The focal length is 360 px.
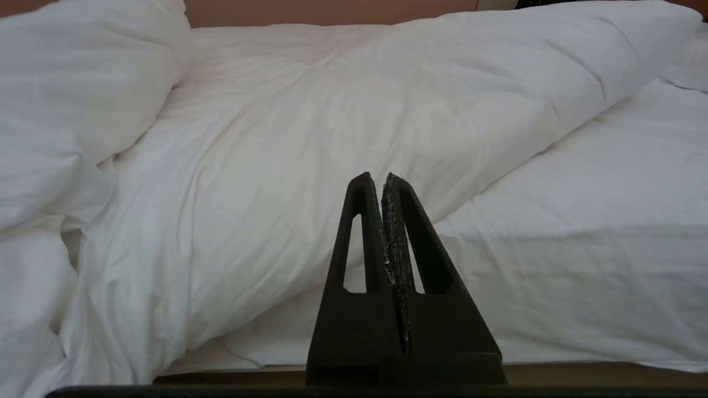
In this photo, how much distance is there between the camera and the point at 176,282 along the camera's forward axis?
361mm

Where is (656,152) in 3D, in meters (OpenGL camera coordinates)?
(0.480, 0.082, -0.562)

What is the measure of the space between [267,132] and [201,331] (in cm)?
25.1

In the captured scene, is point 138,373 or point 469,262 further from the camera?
point 469,262

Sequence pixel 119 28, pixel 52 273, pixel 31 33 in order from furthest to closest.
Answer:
pixel 119 28
pixel 31 33
pixel 52 273

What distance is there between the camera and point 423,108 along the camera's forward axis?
48.3 cm

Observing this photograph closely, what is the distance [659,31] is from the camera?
60.6cm

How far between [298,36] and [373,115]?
1085 millimetres

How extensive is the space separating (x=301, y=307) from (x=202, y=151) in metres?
0.236

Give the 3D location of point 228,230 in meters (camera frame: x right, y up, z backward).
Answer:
(-0.132, -0.028, -0.371)

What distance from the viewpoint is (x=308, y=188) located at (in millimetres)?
403

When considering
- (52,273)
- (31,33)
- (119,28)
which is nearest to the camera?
(52,273)

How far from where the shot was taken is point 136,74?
1.721 feet

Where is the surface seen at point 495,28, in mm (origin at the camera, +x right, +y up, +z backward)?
(242, 303, -610)

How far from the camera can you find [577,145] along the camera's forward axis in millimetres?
569

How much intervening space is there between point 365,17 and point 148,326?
241.7 centimetres

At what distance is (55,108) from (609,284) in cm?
68.3

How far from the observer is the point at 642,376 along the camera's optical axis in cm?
51.2

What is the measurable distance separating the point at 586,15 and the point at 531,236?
1.373 ft

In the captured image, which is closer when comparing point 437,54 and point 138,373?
point 138,373

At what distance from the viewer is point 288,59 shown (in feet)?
3.167

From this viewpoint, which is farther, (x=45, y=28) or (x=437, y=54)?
(x=437, y=54)

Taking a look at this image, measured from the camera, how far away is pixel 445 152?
1.406 ft
